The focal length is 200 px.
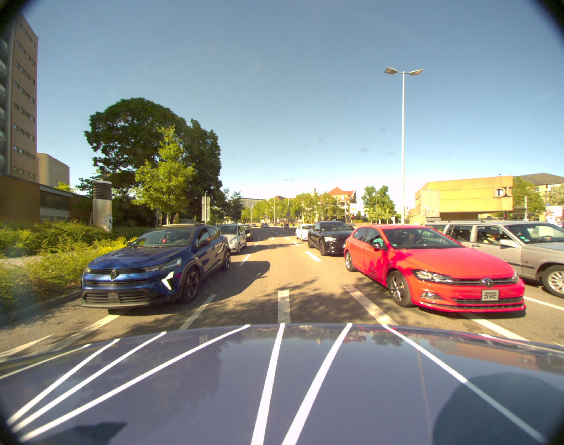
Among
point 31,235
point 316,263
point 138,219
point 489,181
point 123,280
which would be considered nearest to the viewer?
point 123,280

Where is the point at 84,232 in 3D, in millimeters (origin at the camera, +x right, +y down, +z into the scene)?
(-11473, 466, 11420)

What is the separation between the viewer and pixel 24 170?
35.2m

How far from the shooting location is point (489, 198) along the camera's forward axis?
27.2 metres

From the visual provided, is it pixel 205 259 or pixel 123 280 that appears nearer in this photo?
pixel 123 280

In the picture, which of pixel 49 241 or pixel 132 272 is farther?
pixel 49 241

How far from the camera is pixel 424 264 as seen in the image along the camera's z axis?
340cm

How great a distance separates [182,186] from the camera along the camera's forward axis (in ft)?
33.6

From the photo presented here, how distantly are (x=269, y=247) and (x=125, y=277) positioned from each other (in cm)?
1086

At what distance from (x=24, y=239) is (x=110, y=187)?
5.57 meters

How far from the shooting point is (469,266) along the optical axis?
3221mm

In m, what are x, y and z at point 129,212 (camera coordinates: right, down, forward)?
(-26.20, -2.07, 33.68)

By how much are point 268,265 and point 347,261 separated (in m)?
3.14

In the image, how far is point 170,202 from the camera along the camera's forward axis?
9.70 metres

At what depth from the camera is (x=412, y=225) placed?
46.4 m

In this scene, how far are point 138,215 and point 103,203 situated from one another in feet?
78.3

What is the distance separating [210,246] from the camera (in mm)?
5545

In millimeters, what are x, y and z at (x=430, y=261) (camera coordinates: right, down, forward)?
(2609, 653, 3510)

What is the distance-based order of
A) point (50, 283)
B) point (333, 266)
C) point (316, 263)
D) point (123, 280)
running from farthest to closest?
point (316, 263) > point (333, 266) > point (50, 283) > point (123, 280)

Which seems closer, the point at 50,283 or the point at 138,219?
the point at 50,283

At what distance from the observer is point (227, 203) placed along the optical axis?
21620 mm

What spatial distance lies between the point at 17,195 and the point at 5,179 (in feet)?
5.02

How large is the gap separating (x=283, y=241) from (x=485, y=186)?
30133 millimetres
